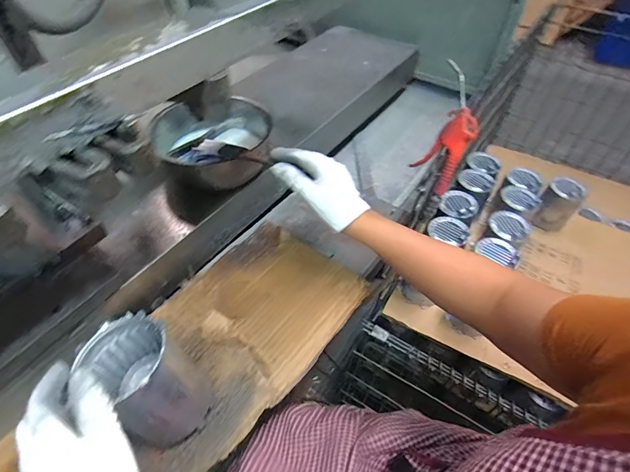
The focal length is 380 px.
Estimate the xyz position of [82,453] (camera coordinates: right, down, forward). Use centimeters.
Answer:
(-18.2, 17.0, 29.6)

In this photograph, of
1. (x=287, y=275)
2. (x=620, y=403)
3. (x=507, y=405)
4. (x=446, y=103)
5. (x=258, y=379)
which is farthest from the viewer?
(x=446, y=103)

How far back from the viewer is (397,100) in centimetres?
103.7

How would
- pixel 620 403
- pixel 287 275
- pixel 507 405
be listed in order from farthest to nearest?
pixel 507 405 → pixel 287 275 → pixel 620 403

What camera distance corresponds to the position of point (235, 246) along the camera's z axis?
60.1 centimetres

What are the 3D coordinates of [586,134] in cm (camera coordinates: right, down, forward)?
(86.4, -32.4, 120.3)

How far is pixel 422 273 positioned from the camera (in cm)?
45.1

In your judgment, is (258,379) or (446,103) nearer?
(258,379)

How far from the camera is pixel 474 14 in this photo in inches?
36.82

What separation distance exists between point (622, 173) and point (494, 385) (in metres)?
0.907

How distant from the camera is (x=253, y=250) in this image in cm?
59.3

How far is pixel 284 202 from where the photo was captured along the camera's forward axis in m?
0.652

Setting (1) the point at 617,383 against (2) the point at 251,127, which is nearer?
(1) the point at 617,383

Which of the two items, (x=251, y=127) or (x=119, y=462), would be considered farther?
(x=251, y=127)

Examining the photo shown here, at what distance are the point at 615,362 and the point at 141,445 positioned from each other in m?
0.438

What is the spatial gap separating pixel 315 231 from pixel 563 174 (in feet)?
3.348

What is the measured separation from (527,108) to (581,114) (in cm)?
14.8

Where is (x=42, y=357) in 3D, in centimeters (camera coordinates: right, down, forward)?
(-30.2, 13.5, 42.0)

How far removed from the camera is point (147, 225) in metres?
0.558

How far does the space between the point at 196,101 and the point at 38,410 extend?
298mm

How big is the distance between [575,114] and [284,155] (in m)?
1.086

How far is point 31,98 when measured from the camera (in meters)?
0.253

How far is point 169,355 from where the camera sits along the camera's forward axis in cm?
39.0
